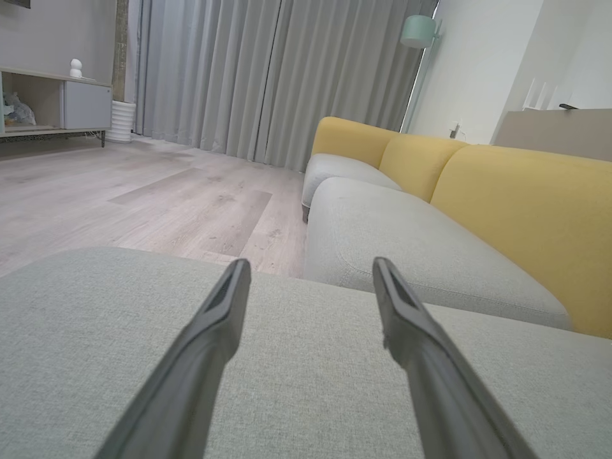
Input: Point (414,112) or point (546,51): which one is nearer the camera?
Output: point (546,51)
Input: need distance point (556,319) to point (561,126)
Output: approximately 1.05 m
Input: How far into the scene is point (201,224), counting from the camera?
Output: approximately 1.52 m
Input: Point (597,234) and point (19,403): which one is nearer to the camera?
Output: point (19,403)
